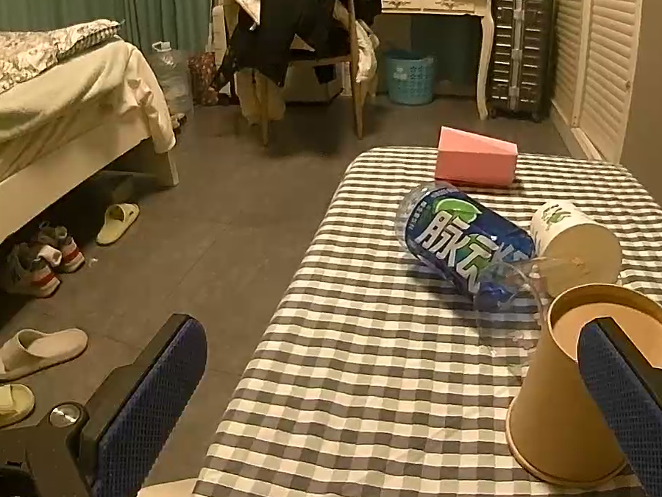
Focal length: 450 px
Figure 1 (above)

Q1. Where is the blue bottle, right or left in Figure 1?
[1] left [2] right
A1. 2

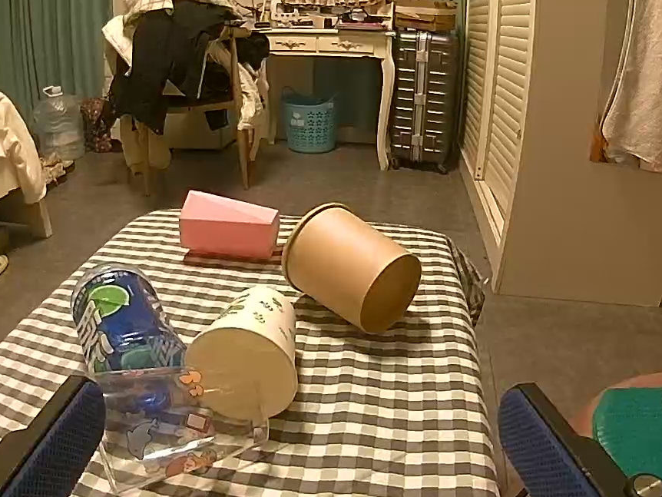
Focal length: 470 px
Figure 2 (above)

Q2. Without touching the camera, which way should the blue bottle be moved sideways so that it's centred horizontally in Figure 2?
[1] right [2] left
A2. 1

